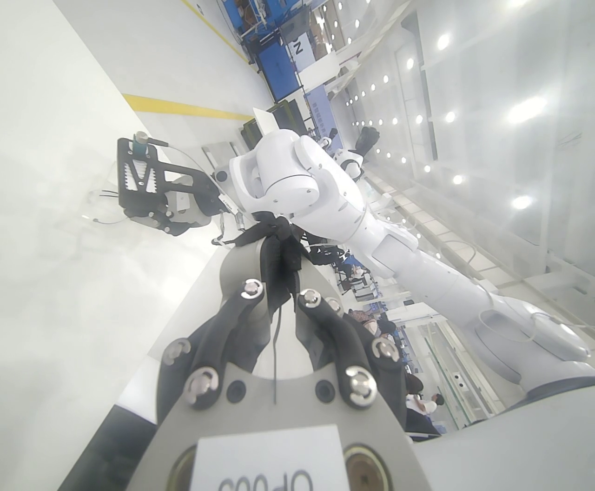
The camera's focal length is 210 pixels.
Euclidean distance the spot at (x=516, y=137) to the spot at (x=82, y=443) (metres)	5.53
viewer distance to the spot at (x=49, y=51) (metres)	0.33
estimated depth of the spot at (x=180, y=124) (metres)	1.73
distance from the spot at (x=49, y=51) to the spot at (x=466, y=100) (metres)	5.80
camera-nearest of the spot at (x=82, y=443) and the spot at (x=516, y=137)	spot at (x=82, y=443)
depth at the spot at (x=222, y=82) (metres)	3.02
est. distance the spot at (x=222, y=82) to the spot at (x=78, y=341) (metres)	3.77
